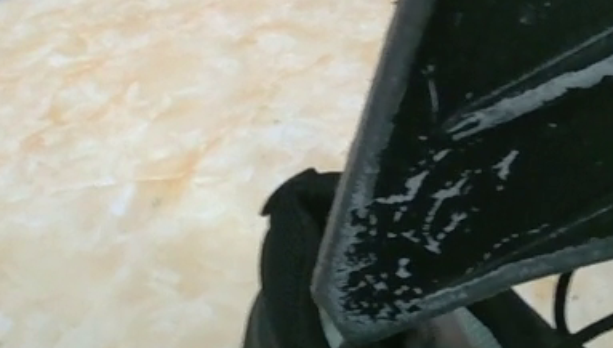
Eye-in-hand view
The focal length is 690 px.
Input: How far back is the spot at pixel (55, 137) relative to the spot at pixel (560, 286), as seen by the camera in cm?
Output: 13.5 cm
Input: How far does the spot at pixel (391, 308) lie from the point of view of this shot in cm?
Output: 9.9 cm
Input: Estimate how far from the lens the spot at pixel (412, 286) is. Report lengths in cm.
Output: 9.7 cm
